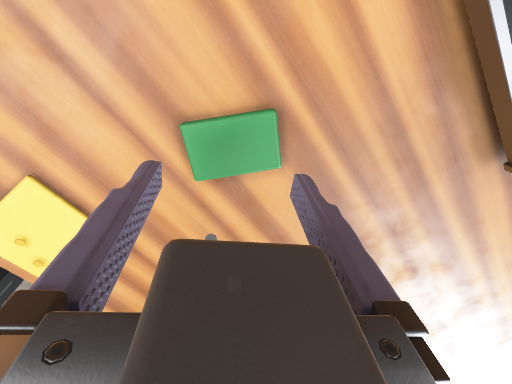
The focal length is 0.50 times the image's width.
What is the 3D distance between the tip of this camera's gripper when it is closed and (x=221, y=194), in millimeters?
66

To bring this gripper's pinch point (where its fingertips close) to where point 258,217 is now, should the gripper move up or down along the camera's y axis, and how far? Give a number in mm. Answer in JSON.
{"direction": "down", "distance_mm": 31}

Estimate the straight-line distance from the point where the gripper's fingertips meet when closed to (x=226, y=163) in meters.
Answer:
0.04

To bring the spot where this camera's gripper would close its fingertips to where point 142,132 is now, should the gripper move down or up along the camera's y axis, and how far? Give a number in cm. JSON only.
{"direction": "up", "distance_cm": 3.7}

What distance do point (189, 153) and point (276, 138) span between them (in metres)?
0.07

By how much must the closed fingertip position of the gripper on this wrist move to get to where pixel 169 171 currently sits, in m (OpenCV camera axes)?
(-0.054, -0.009, 0.049)

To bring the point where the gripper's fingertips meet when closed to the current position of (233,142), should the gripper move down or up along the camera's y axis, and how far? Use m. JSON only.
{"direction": "up", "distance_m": 0.030}

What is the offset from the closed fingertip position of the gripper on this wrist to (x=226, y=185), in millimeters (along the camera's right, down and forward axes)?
(-8, 2, 60)

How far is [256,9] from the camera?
0.555 ft

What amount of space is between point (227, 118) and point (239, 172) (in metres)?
0.04

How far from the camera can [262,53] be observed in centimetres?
18.1

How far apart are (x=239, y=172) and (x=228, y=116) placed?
0.04 meters

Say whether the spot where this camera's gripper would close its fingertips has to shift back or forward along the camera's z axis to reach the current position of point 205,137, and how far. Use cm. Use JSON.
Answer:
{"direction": "forward", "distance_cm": 3.0}

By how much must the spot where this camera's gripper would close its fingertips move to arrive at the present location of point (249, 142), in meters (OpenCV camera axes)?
(0.012, -0.030, 0.035)

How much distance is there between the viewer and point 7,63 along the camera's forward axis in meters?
0.17

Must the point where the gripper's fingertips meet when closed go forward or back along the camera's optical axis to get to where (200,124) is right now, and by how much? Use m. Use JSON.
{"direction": "forward", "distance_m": 0.025}

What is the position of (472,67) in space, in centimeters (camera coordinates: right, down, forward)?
(16.1, -9.2, 19.8)

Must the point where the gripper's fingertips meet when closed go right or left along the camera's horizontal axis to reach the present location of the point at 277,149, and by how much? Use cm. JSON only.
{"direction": "right", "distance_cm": 3.4}

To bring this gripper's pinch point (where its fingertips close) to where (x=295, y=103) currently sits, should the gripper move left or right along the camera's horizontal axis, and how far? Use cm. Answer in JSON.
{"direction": "right", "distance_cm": 4.6}

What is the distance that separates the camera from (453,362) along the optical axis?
16.05 inches
